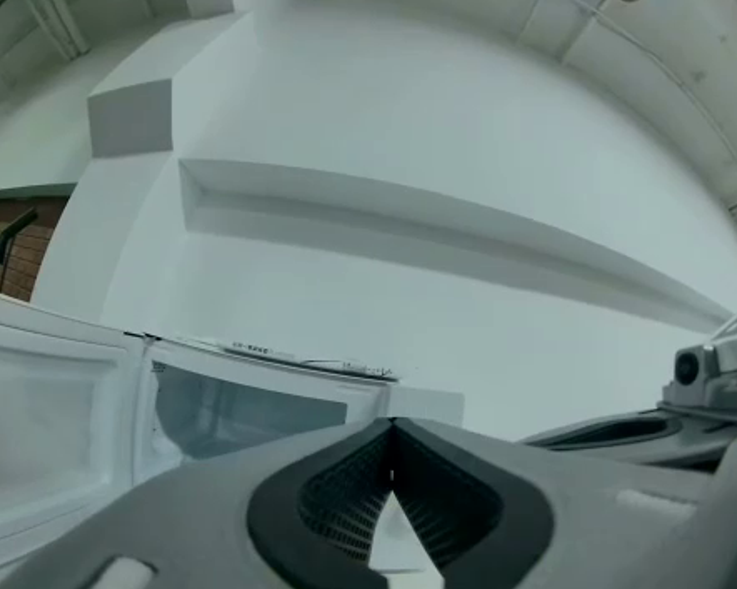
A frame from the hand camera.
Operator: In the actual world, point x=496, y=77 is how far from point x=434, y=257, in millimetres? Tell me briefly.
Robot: The estimated distance from point x=434, y=257 to point x=496, y=77 is 981 mm.
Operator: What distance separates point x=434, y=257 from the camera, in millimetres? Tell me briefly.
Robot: By my estimate, point x=434, y=257 is 751 mm from the camera.
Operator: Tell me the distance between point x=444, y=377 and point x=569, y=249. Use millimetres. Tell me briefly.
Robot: Point x=444, y=377 and point x=569, y=249 are 637 mm apart.
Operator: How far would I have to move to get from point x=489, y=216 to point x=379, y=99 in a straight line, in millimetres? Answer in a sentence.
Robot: In the real scene, point x=489, y=216 and point x=379, y=99 are separated by 536 mm, point to point.
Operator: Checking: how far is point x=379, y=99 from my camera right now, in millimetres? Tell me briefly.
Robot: The distance from the camera to point x=379, y=99 is 721 mm.
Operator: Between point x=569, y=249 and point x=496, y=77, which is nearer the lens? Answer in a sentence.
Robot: Comparing how far point x=496, y=77 and point x=569, y=249 are from the camera, the nearer is point x=569, y=249.
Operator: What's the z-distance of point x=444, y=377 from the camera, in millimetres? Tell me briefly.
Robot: The camera depth at point x=444, y=377 is 653 mm.
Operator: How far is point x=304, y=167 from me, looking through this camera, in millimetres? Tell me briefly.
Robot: Point x=304, y=167 has a depth from the camera of 615 mm.
